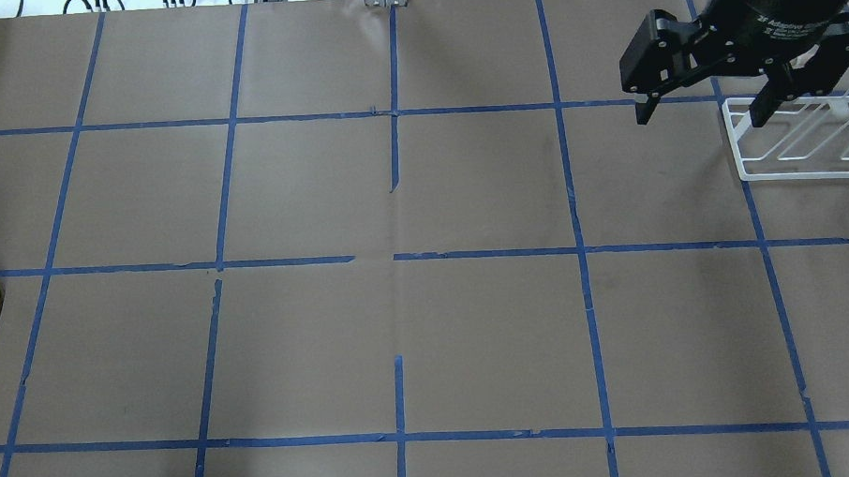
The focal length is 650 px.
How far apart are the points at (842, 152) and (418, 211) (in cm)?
59.1
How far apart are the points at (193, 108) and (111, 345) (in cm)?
38.4
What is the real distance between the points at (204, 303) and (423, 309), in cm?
29.0
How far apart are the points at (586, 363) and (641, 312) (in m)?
0.10
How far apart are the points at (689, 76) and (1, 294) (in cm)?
86.6
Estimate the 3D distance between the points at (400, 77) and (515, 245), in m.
0.33
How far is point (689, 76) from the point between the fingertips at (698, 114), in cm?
7.9
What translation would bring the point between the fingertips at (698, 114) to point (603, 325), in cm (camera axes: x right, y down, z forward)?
1.8, 19.9, 28.8
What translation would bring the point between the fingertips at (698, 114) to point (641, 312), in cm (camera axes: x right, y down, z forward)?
6.9, 18.3, 29.3
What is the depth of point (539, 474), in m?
0.76
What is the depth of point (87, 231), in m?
0.93
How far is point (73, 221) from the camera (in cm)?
94.0
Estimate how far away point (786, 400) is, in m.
0.78
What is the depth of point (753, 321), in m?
0.83
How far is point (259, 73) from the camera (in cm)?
103.0
